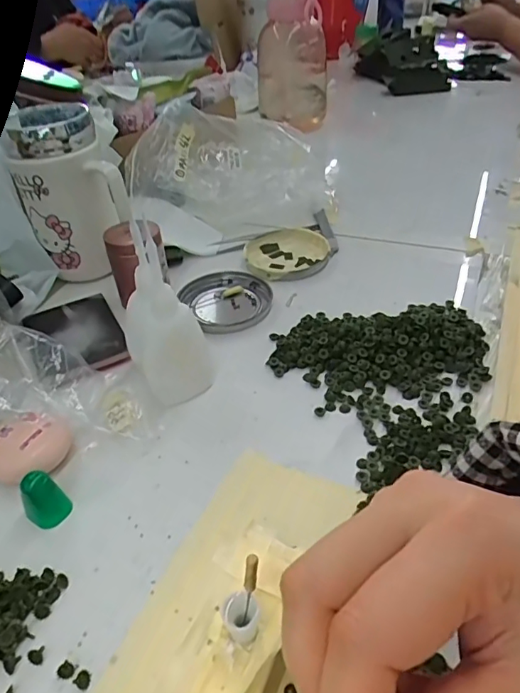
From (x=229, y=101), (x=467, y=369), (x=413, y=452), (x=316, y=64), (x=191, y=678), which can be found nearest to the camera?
(x=191, y=678)

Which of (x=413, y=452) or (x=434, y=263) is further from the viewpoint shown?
(x=434, y=263)

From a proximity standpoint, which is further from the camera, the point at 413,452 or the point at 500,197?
the point at 500,197

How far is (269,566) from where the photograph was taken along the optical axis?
21.9 centimetres

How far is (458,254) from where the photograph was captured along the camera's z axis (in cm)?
48.1

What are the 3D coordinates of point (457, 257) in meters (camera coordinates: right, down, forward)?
(0.185, -0.083, 0.479)

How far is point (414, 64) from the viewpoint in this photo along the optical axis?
0.982m

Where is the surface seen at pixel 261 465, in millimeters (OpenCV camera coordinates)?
(1, 70, 301)

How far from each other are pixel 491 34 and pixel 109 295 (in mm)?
1160

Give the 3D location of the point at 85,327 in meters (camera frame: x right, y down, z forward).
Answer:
(-0.140, -0.015, 0.410)

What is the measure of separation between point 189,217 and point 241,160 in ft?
0.292

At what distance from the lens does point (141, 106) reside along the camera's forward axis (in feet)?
1.887

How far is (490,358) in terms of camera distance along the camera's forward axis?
0.353m

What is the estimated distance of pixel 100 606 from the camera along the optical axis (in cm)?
24.3

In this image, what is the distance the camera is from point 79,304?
1.445 feet

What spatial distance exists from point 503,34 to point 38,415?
1259 mm

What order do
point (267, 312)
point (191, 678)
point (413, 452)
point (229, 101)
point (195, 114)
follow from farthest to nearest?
1. point (229, 101)
2. point (195, 114)
3. point (267, 312)
4. point (413, 452)
5. point (191, 678)

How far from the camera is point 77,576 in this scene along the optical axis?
0.837 ft

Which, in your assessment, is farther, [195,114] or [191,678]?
[195,114]

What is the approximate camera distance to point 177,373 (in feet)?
1.075

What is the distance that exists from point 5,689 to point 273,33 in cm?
80.2

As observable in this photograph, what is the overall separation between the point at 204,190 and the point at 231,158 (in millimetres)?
59

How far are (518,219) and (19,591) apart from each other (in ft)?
1.751
